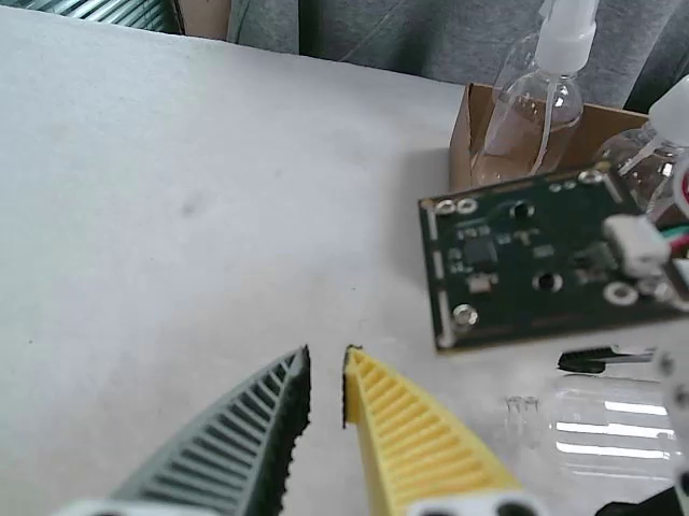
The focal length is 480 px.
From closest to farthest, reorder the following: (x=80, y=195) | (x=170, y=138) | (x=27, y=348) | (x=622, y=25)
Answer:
(x=27, y=348), (x=80, y=195), (x=170, y=138), (x=622, y=25)

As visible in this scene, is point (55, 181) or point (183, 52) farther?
point (183, 52)

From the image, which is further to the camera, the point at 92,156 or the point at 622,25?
the point at 622,25

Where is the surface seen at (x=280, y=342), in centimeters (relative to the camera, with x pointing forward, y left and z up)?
(22.7, 3.1, -3.9)

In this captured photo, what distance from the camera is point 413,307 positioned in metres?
0.250

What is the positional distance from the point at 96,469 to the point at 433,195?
235 millimetres

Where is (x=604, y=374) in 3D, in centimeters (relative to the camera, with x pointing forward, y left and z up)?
(23.6, -12.5, -5.6)

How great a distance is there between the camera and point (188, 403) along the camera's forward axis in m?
0.202

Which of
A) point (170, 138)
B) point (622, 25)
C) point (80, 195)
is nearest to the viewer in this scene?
point (80, 195)

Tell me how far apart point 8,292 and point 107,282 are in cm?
4.3

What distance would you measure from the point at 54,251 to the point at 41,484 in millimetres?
119

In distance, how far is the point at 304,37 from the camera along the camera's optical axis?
45.1cm

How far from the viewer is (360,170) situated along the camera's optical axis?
12.85 inches

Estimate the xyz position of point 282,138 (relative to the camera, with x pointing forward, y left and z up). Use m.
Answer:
(0.341, 0.045, 0.085)

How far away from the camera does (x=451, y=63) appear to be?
0.422 meters

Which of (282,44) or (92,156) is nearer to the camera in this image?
(92,156)

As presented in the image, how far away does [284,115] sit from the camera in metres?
0.361

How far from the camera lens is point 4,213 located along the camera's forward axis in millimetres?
262

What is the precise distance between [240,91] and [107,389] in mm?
253

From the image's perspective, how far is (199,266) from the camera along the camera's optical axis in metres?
0.253

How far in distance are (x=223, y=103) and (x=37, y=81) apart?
133 millimetres

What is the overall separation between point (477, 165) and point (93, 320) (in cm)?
21.3

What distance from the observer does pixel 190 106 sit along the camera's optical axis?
35.2cm
